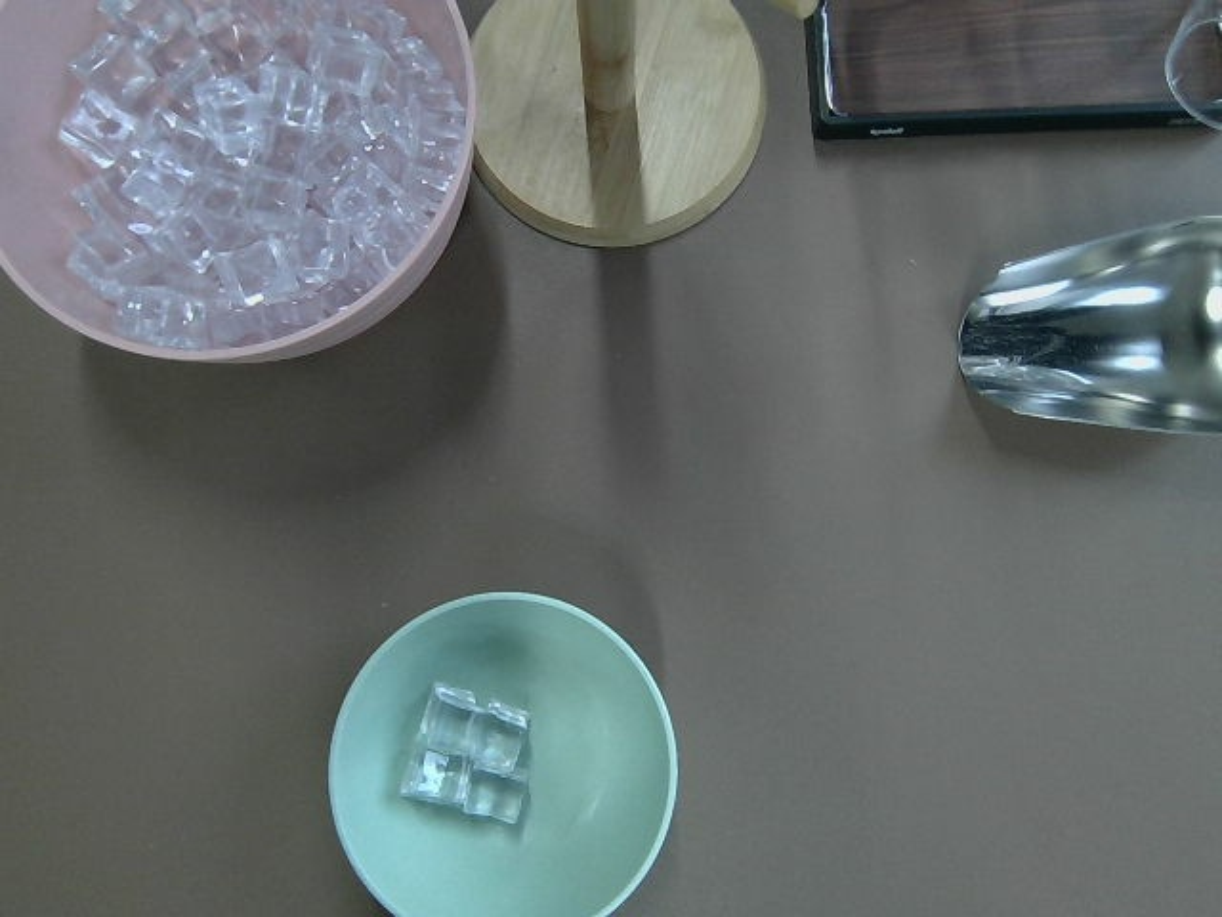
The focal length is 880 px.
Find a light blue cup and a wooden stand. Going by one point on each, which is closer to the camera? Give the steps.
Light blue cup: at (583, 845), depth ≈ 38.1 cm
Wooden stand: at (621, 106), depth ≈ 42.3 cm
Comparison: 38.1 < 42.3
Closer to the camera: light blue cup
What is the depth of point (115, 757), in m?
0.399
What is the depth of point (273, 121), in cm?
38.3
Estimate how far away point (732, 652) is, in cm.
40.7
